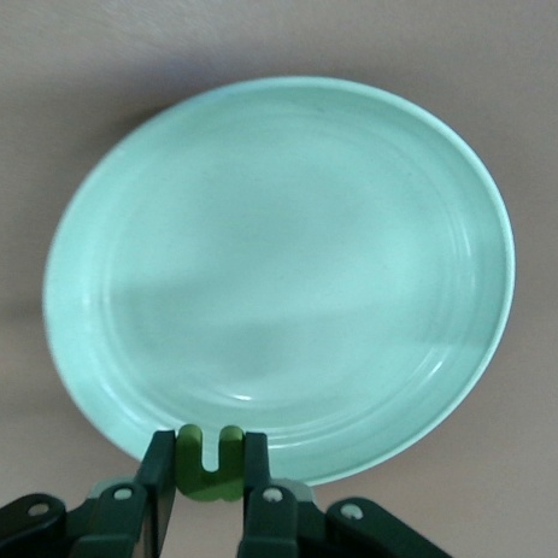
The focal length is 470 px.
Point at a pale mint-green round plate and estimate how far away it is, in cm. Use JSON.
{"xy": [281, 264], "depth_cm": 21.2}
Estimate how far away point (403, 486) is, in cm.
29.0
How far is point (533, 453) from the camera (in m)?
0.285
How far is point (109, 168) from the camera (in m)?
0.165
